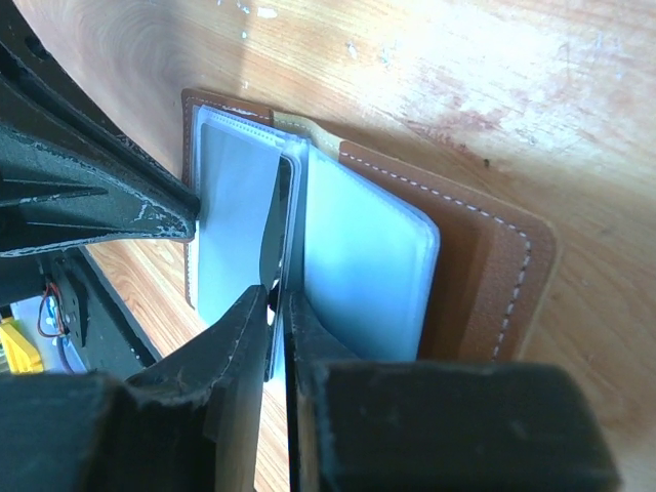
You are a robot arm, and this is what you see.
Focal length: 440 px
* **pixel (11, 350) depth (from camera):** 0.673 m
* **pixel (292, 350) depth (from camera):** 0.091 m
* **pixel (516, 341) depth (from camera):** 0.106 m
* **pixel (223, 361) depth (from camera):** 0.082 m
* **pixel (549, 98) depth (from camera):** 0.089 m
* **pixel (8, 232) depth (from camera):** 0.158 m
